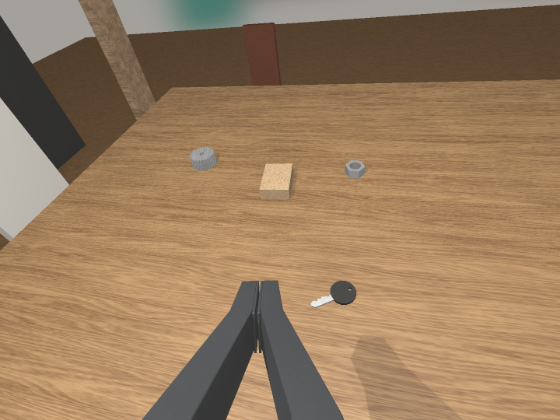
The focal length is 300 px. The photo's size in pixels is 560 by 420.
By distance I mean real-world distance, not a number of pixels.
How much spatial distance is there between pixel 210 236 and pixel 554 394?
1.200 feet

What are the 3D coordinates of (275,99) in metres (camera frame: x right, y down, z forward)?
(-0.009, -0.245, 0.666)

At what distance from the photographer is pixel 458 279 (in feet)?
1.036

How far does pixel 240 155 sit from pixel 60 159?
2.322 meters

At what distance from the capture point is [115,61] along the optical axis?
7.178ft

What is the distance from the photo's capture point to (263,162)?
19.81 inches

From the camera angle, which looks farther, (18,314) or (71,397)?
(18,314)

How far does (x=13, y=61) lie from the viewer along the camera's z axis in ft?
6.170

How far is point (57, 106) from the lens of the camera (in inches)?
85.59

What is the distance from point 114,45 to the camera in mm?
2170

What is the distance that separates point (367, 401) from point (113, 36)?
2684 millimetres

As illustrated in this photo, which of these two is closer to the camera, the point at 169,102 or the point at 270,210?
the point at 270,210

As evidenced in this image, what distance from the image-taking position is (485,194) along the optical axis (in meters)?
0.397

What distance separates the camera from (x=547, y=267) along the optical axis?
1.032ft

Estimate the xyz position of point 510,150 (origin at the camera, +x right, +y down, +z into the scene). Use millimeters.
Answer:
(347, -90, 453)

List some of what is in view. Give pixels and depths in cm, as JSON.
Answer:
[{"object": "gear", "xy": [203, 159], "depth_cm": 49.3}, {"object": "nut", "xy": [355, 166], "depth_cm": 45.9}, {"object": "key", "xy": [337, 295], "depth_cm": 31.5}, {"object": "box", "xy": [277, 181], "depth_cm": 43.1}]

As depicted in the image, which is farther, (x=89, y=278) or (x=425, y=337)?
(x=89, y=278)

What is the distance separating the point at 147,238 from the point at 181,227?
4.7 cm
